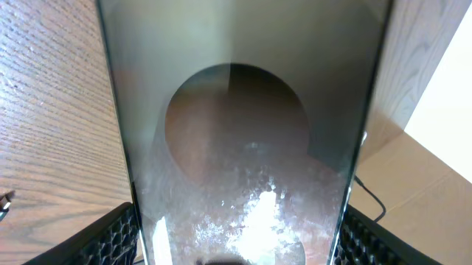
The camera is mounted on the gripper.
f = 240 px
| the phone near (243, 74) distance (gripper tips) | 5.6cm. |
